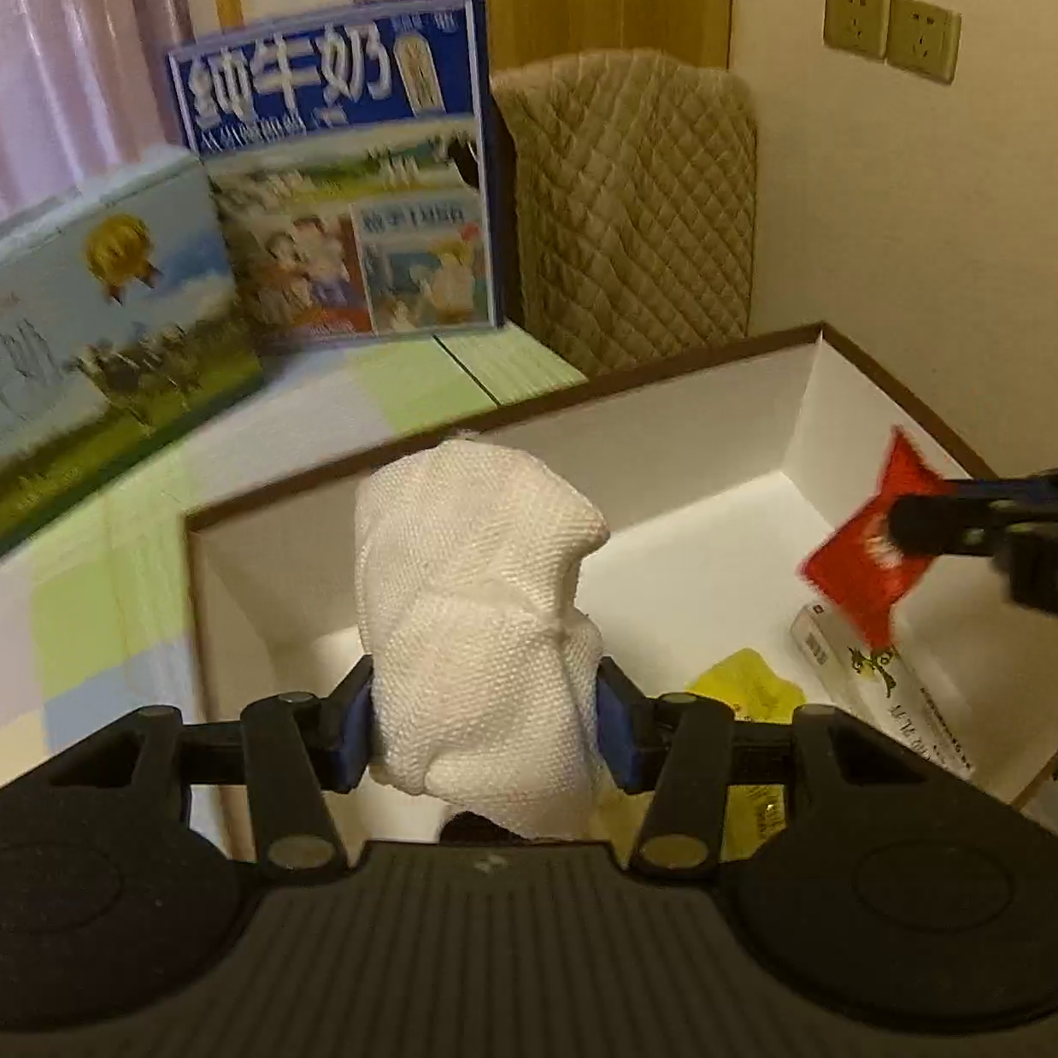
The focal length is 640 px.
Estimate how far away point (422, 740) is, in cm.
11.8
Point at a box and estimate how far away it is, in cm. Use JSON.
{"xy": [86, 335], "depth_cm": 35.4}
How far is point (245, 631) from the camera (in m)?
0.288
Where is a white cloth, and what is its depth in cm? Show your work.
Location: (471, 539)
Endpoints: (469, 809), (485, 444)
Span in the image = √((485 - 469)² + (809 - 444)²) = 365 px
True span ≈ 7.7 cm
Distance from the camera = focal length · true span / span in the image = 640 · 7.7 / 365 = 13.5 cm
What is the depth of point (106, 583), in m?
0.370
